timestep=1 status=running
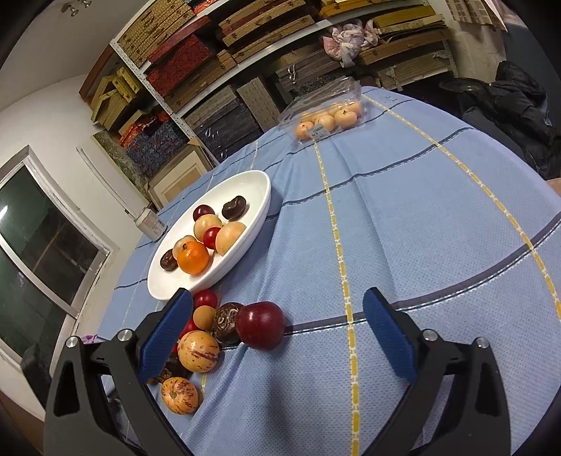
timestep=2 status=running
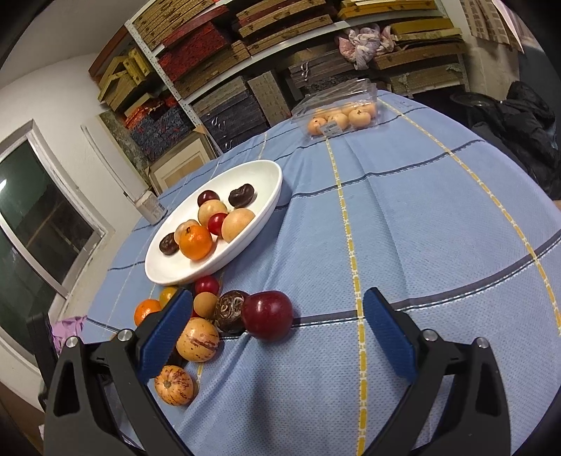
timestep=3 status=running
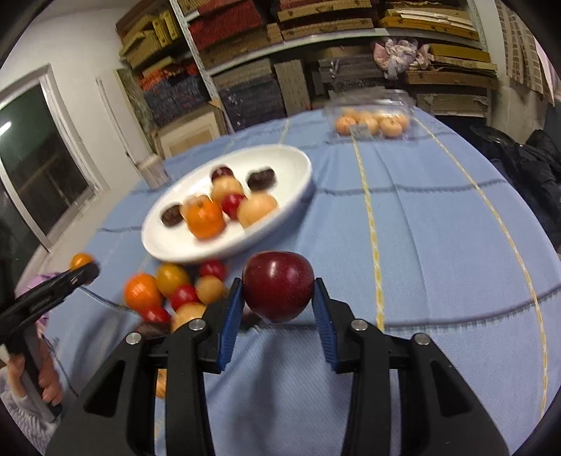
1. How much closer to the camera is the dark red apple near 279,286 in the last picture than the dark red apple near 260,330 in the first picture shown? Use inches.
1.9
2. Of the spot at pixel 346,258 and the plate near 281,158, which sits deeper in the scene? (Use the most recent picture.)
plate near 281,158
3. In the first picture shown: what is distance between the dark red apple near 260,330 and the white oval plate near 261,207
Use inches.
5.5
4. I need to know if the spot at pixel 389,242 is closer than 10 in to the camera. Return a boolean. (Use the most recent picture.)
True
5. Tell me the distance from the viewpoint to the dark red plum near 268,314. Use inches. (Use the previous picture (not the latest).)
5.6
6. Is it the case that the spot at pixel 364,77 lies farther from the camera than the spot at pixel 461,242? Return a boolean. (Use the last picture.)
True
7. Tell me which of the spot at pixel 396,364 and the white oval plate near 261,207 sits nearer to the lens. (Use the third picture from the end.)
spot at pixel 396,364
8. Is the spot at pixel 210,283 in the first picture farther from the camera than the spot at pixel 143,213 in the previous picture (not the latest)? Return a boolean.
False
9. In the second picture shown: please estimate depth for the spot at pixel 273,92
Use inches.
45.2
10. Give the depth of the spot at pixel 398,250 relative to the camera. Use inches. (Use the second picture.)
6.2
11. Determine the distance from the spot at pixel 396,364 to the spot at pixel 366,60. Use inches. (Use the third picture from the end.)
51.1
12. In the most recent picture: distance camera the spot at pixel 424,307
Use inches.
5.0
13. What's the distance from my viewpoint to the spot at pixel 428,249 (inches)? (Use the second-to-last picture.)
5.6
